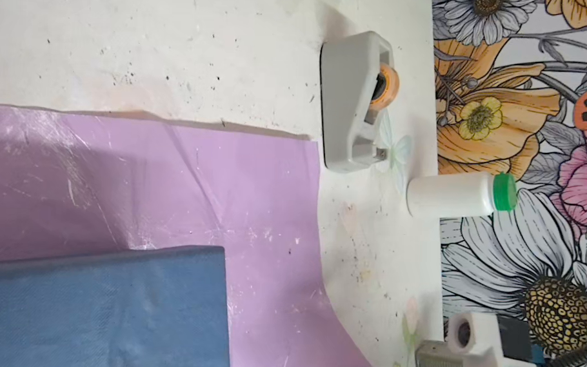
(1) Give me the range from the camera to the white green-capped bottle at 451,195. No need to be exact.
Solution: roughly 60 cm
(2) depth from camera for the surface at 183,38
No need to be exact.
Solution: roughly 30 cm
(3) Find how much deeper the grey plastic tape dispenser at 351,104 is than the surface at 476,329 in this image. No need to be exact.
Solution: roughly 6 cm
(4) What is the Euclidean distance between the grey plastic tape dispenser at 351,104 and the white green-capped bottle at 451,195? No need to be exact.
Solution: roughly 22 cm
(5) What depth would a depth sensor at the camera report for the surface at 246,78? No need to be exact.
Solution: roughly 36 cm
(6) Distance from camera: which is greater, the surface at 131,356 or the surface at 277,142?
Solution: the surface at 277,142
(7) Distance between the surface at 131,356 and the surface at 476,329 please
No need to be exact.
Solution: roughly 30 cm
